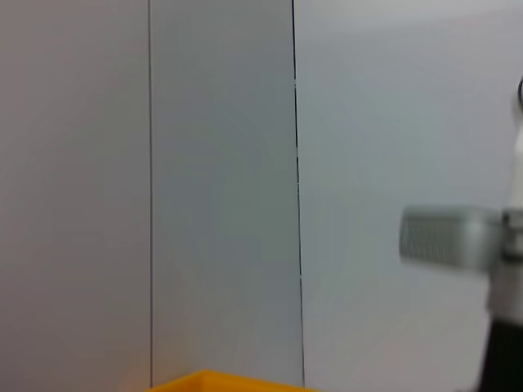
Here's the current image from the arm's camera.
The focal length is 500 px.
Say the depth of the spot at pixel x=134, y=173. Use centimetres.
About 59 centimetres from the camera.

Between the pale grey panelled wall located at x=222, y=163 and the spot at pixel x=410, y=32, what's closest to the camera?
Pretty sure it's the pale grey panelled wall located at x=222, y=163.

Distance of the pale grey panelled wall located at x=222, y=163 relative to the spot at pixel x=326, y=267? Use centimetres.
Around 32 centimetres.

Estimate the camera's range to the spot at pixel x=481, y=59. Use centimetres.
82 centimetres from the camera.

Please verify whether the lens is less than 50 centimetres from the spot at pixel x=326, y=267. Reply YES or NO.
NO

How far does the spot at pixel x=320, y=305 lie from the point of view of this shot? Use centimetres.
Somewhere near 93 centimetres.

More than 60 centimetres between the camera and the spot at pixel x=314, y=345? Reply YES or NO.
YES

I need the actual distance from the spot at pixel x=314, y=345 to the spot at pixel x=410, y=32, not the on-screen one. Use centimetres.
About 59 centimetres, straight-line.

